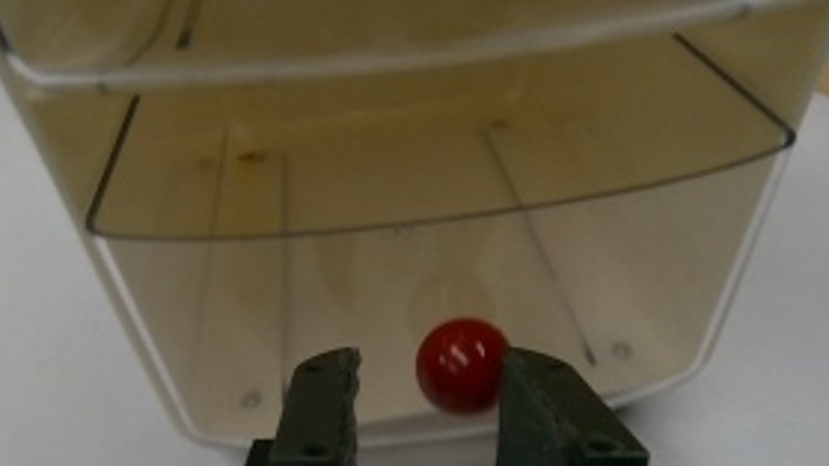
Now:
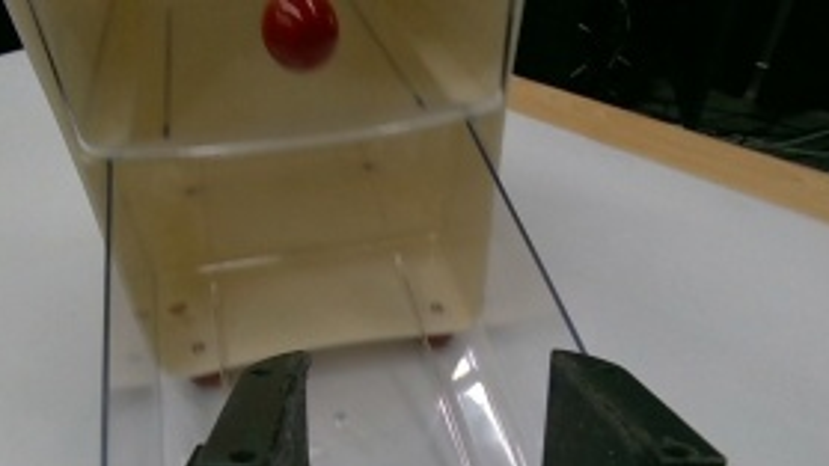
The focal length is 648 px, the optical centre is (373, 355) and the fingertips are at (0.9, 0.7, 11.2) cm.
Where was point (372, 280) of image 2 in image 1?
[520, 295]
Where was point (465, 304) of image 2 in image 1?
[666, 345]
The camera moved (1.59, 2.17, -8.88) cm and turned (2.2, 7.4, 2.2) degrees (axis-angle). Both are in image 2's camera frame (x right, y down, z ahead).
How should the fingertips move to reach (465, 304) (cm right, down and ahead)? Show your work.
Same point in image 1: (666, 345)
Lens distortion: small
With the camera's turn undone = (666, 345) rotated by (-2.2, -7.4, -2.2) degrees = (570, 361)
Disparity in x = 570 - 465 = 105 px
Pixels from centre = 570 - 373 = 197 px
Depth = (focal length · move right - pixels from centre · move ahead) / disparity = (648 · 1.59 - 197 · (-8.88)) / 105 = (1030.32 - (-1749.36)) / 105 = 2779.68 / 105 = 26.5 cm
Right of the camera = (x - centre x) · depth / focal length = (465 - 373) · 26.5 / 648 = 3.8 cm
Down from the camera = (y - centre y) · depth / focal length = (304 - 355) · 26.5 / 648 = -2.1 cm
Offset = (right, down, depth) - fingertips = (3.8, -2.1, 26.5) - (0.9, 0.7, 11.2) = (2.9, -2.8, 15.3) cm
Between the fingers? no
